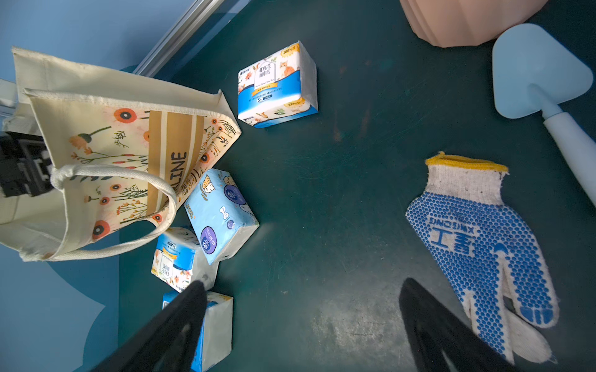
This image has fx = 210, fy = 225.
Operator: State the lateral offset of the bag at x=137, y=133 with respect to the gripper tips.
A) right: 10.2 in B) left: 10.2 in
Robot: B)
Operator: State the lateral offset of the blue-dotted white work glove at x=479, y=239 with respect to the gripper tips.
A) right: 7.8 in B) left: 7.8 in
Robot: A)
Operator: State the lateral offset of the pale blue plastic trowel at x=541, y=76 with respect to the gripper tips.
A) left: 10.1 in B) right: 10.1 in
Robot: B)
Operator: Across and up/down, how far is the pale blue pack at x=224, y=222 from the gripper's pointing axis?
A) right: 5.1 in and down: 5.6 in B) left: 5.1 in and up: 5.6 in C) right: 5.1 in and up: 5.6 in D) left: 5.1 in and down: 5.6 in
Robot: D)
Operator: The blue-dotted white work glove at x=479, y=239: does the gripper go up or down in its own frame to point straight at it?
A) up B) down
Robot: B)
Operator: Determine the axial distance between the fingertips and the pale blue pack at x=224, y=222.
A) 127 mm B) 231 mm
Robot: B)
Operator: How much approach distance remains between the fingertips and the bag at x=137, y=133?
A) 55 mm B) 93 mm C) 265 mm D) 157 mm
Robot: C)
